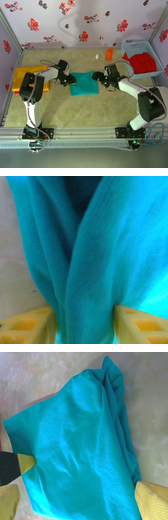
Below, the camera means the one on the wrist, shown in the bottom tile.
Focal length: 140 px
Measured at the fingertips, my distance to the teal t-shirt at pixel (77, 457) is 0.086 meters.
